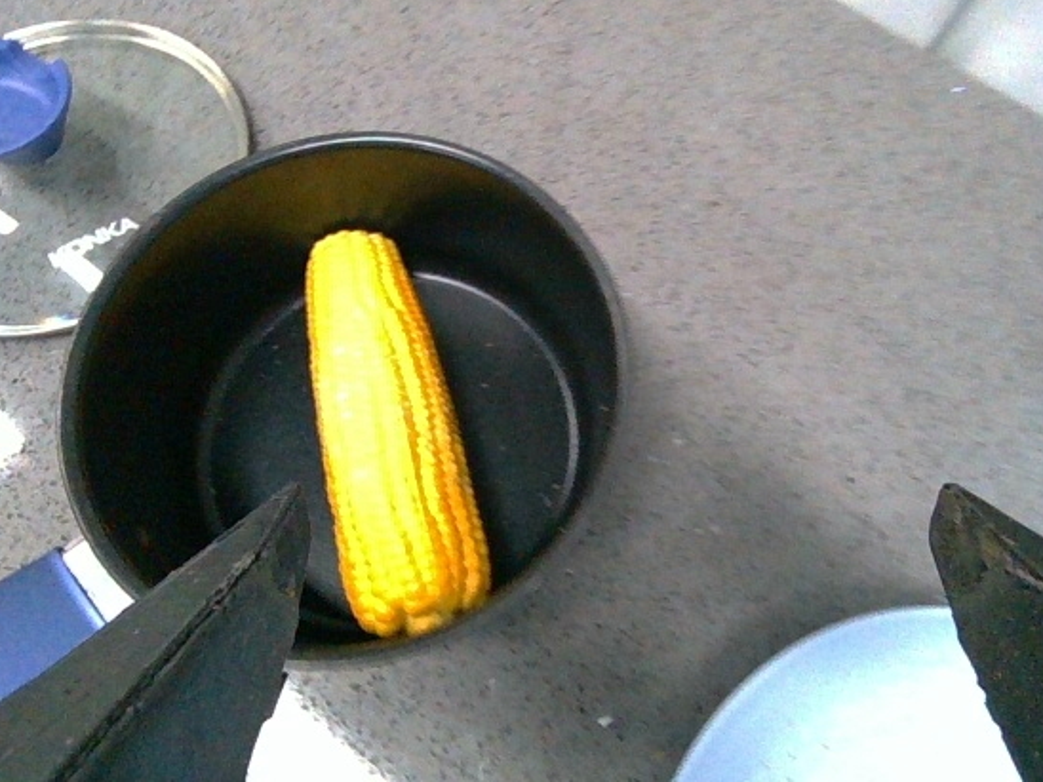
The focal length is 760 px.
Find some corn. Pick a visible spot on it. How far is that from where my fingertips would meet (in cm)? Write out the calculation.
Where the fingertips would meet: pixel (602, 504), depth ≈ 10.0 cm
Corn: pixel (410, 529), depth ≈ 24.1 cm
Forward = object depth − fingertip depth = 24.1 − 10.0 = 14.1 cm
Right of the fingertips ≈ -5.0 cm
Down from the fingertips ≈ 4.0 cm
Distance = √(forward² + right² + down²) = √(14.1² + (-5.0)² + 4.0²) = 15.5 cm
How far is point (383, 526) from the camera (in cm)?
24.1
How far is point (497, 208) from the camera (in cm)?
27.3
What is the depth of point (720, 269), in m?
0.35
